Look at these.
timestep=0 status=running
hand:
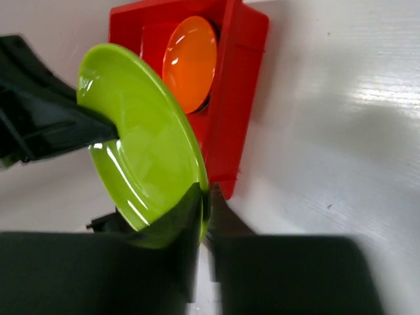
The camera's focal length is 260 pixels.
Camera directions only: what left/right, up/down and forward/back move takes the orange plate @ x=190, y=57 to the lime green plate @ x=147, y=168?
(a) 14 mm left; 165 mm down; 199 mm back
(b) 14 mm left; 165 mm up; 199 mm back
a
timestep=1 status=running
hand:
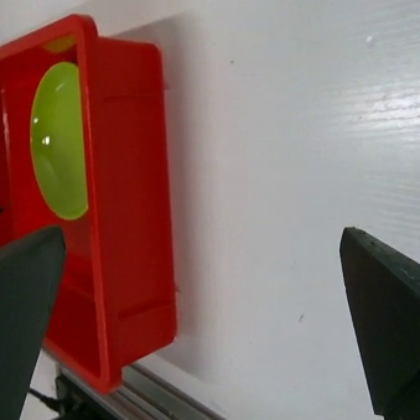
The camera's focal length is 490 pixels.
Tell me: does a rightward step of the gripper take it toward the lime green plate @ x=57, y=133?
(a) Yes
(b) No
b
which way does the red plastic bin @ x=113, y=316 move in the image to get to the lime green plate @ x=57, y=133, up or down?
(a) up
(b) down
a
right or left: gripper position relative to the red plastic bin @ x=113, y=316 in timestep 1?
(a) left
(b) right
b
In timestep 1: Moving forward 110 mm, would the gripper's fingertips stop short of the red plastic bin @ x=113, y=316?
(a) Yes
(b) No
b
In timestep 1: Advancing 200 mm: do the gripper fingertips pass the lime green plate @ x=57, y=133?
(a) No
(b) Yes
a
